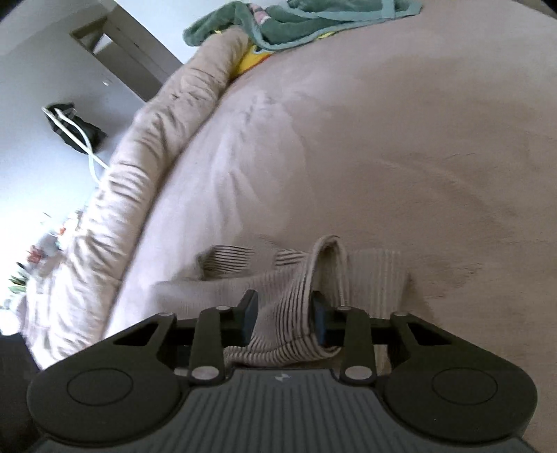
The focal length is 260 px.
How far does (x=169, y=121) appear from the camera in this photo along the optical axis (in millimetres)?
641

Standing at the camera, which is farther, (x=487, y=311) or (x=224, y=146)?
(x=224, y=146)

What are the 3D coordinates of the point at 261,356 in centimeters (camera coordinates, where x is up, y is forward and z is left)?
(-7.2, 14.6, 1.4)

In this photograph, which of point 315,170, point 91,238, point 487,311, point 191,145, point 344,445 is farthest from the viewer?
point 191,145

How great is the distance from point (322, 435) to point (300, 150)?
32.7cm

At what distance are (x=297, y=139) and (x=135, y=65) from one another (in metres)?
3.744

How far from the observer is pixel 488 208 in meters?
0.147

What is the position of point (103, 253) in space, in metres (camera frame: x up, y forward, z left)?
(-0.030, 0.450, 0.387)

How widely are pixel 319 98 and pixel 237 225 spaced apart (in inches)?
9.81

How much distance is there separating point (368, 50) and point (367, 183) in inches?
14.04

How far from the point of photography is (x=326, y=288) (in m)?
0.155

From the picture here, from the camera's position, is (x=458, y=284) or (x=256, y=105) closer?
(x=458, y=284)

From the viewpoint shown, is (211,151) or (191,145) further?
(191,145)

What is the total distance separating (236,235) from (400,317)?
9.80 inches

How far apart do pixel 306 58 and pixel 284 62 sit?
100 mm

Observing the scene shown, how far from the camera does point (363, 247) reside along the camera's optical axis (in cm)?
20.2

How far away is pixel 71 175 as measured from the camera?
188.9 centimetres

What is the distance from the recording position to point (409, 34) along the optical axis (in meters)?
0.338

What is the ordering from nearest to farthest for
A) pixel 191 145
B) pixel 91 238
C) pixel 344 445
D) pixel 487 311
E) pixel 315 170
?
pixel 344 445 < pixel 487 311 < pixel 315 170 < pixel 91 238 < pixel 191 145

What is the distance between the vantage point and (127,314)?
387mm

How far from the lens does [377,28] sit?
42.8cm

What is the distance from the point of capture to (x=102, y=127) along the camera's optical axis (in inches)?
82.48

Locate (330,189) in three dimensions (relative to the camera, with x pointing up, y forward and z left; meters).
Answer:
(0.051, 0.259, -0.047)
